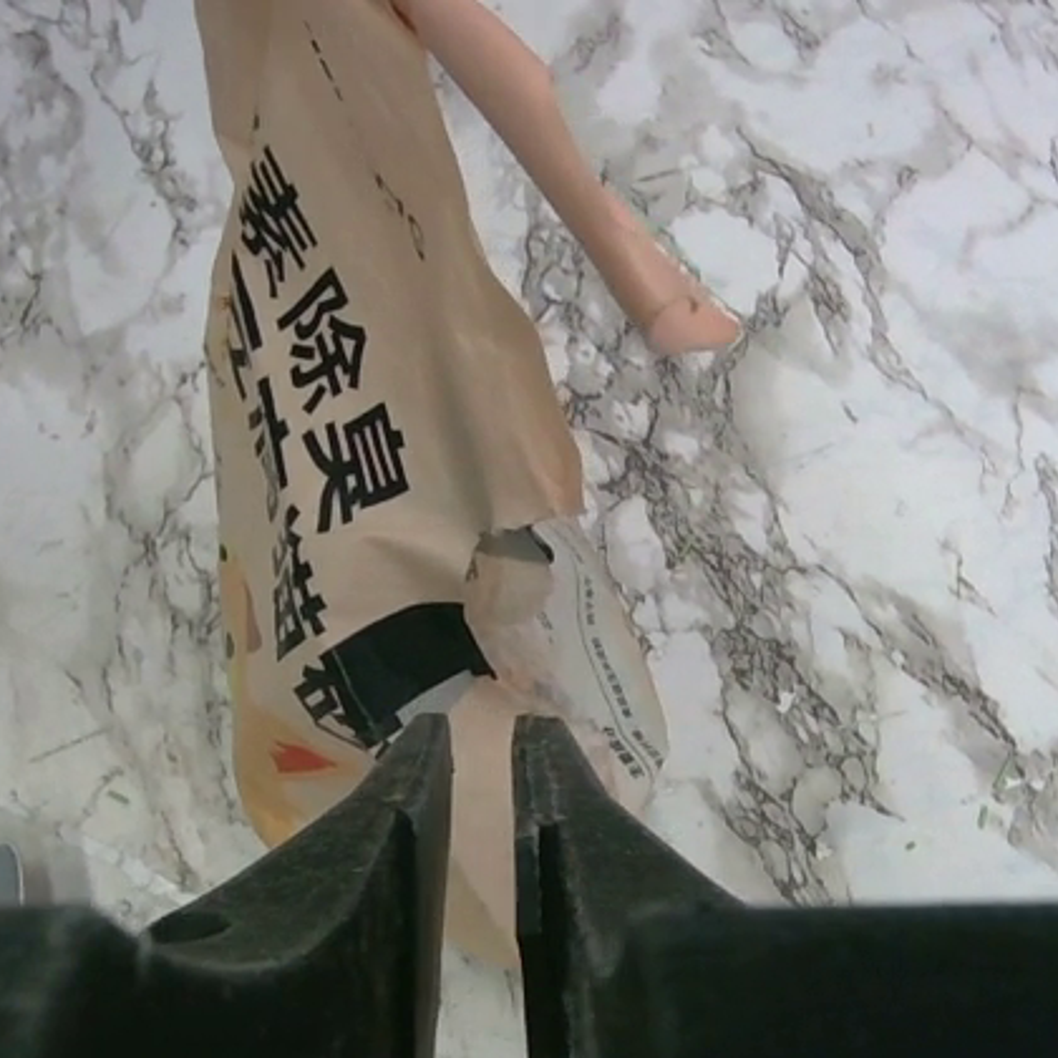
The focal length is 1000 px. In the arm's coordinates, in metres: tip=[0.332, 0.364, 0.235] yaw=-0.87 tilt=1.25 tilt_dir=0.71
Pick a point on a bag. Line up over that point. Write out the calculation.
Bag: at (414, 573)
Spot straight below the gripper: (491, 797)
Gap right in the image ≈ -0.015 m
Gap up in the image ≈ 0.039 m
Image right, in the arm's axes = (cos(yaw), sin(yaw)) = (cos(-0.87), sin(-0.87)) = (0.645, -0.764)
Image up, in the arm's axes = (-sin(yaw), cos(yaw)) = (0.764, 0.645)
Move = gap right × image right + gap up × image up = -0.015 × (0.645, -0.764) + 0.039 × (0.764, 0.645) = (0.020, 0.037) m
Target = tip + move = (0.332, 0.364) + (0.020, 0.037) = (0.352, 0.401) m
Distance to move = √(0.020² + 0.037²) = 0.042 m
Lined up before the move (within 0.02 m)? 0.042 ≥ 0.02, so no
